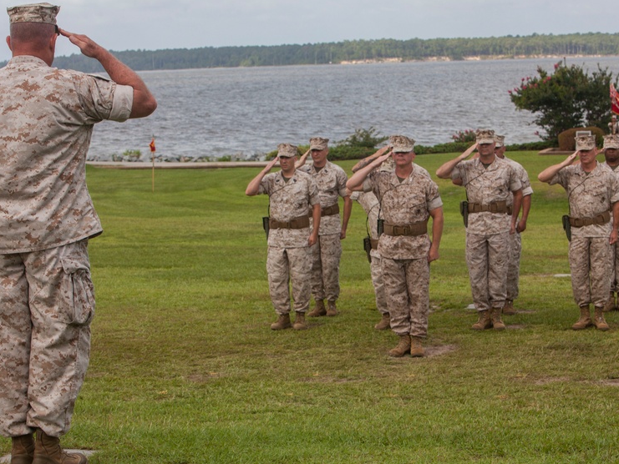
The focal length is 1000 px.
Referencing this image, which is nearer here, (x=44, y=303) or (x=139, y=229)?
(x=44, y=303)

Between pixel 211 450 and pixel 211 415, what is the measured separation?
1.56m

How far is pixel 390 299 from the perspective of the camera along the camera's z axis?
10.5 m

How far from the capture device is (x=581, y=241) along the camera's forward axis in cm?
1179

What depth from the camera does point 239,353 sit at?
1087 cm

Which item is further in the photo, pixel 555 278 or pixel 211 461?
pixel 555 278

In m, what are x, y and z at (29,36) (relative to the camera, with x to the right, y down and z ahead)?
(-1.55, -1.09, 5.52)

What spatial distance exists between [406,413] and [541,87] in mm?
41985

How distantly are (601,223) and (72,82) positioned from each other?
7881 millimetres

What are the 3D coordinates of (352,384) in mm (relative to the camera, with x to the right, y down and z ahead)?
(392, 1403, 9181)

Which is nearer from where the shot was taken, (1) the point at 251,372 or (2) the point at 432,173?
(1) the point at 251,372

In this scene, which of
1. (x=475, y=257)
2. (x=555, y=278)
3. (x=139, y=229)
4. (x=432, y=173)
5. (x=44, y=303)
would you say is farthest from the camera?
(x=432, y=173)

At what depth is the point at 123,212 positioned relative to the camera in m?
29.1

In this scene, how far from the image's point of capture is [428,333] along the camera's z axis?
11.8 metres

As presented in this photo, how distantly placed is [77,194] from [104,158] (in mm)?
59119

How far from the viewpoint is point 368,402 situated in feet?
27.3

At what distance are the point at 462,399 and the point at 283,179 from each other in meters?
4.84

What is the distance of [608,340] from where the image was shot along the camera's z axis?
10.8 metres

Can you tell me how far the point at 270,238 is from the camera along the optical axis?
12.5 meters

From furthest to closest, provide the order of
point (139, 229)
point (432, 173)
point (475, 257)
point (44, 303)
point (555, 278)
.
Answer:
point (432, 173) > point (139, 229) > point (555, 278) > point (475, 257) > point (44, 303)

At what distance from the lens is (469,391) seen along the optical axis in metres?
8.65

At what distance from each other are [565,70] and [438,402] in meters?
42.7

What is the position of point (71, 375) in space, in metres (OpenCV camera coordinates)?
(-1.31, 0.79, 5.50)
